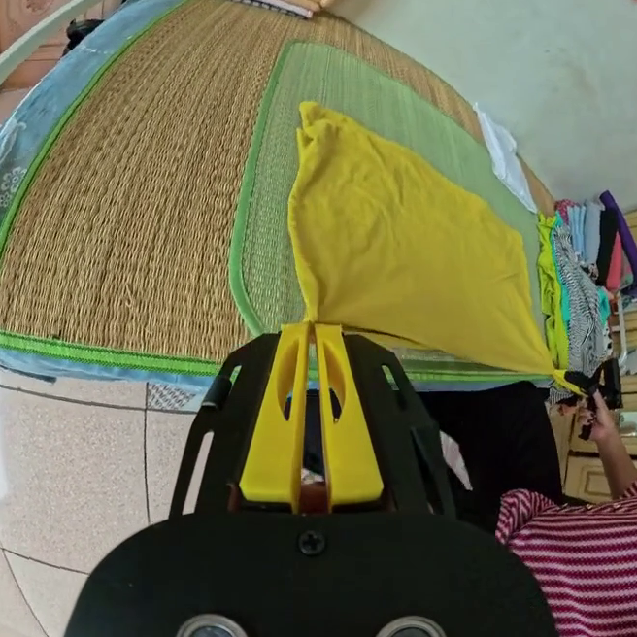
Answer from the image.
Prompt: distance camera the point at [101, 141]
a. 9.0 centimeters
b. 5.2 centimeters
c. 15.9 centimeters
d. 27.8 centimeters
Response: d.

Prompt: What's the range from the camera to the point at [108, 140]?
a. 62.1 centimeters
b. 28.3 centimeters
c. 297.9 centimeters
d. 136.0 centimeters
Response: b.

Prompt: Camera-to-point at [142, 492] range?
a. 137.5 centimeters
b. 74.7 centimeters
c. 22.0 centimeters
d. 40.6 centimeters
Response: b.

